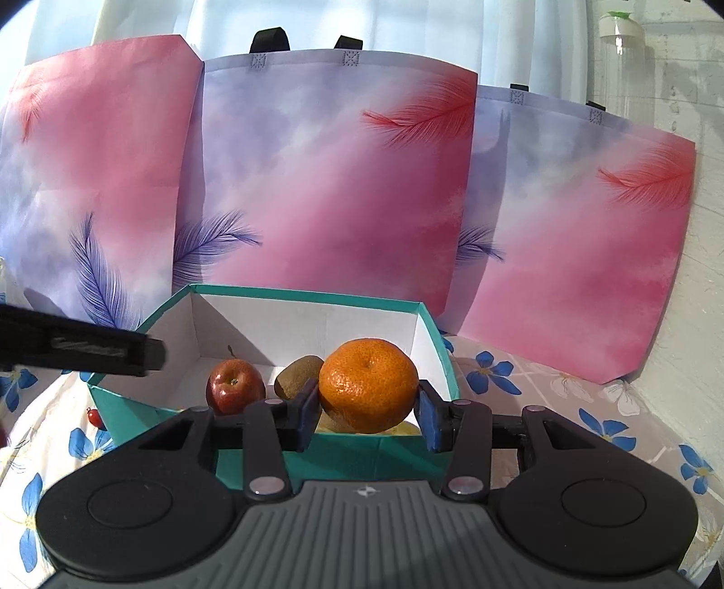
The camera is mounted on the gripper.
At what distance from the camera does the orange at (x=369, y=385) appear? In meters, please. It's 0.118m away.
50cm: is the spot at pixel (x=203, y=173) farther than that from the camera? no
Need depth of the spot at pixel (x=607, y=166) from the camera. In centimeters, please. Maybe 35.5cm.
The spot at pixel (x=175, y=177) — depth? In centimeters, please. Maybe 36.7cm.
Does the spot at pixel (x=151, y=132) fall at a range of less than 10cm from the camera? no
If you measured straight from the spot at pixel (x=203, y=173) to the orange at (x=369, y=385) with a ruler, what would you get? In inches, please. I'd say 15.7in.
